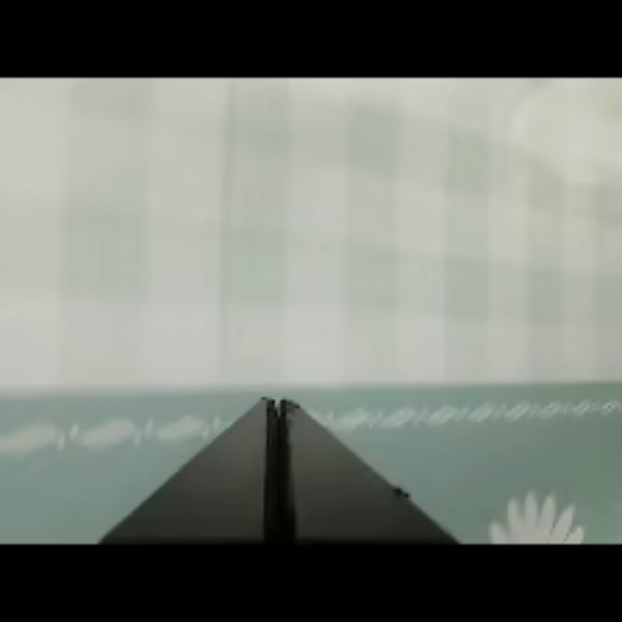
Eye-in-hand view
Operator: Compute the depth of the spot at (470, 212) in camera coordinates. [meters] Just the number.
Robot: 0.44
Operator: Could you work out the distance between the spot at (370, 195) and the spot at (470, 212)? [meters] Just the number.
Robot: 0.08
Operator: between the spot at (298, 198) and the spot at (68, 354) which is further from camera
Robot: spot at (298, 198)
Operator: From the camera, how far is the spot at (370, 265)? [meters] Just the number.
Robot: 0.39
